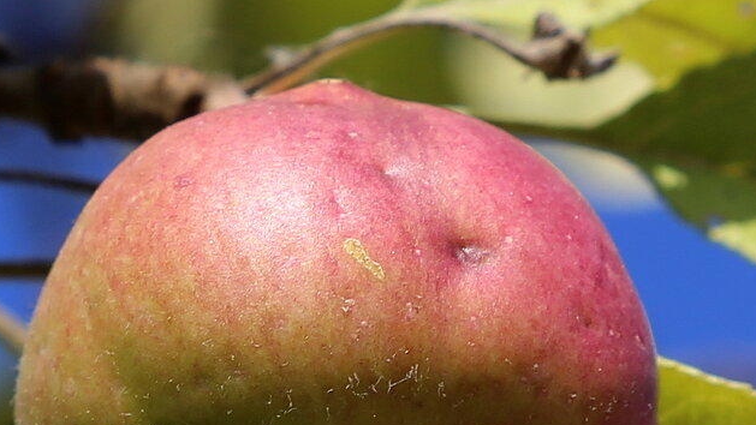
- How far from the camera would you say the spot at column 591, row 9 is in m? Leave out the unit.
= 0.316
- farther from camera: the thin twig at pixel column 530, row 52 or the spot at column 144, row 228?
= thin twig at pixel column 530, row 52
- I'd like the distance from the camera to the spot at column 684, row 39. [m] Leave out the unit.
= 0.333
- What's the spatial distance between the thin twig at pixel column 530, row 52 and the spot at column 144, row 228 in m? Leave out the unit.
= 0.059
